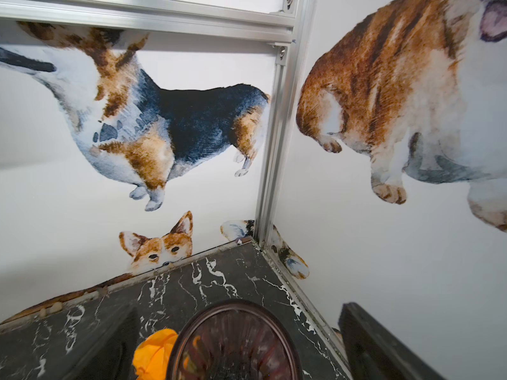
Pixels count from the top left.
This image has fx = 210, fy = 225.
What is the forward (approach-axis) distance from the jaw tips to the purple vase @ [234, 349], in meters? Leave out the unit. 0.052
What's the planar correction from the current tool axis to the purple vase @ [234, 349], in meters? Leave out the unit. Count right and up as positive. [-0.006, -0.119]
